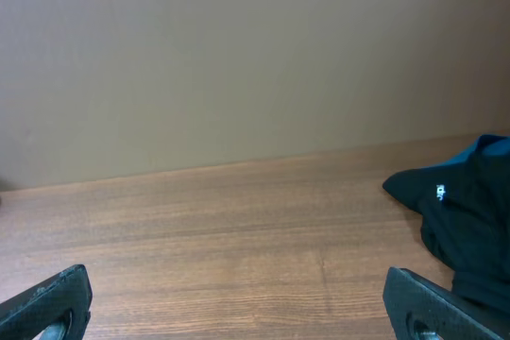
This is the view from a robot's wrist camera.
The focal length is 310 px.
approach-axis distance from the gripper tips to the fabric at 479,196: 9.4 inches
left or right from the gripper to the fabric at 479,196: right
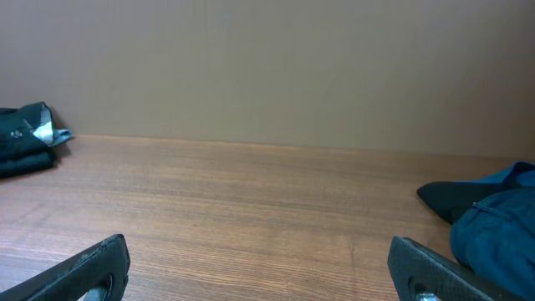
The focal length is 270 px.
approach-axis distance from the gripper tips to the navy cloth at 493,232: 6.4 inches
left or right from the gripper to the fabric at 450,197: right
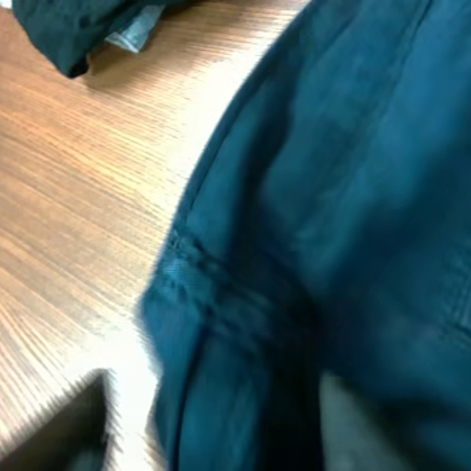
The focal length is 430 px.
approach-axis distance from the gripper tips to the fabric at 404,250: 3.7 inches
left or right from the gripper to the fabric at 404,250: right
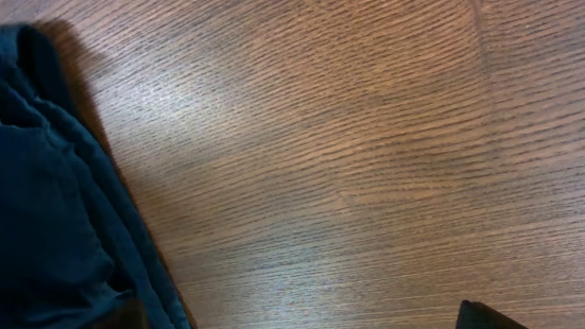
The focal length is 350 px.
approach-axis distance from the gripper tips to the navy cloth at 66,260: 4.1 inches
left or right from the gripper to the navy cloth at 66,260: left
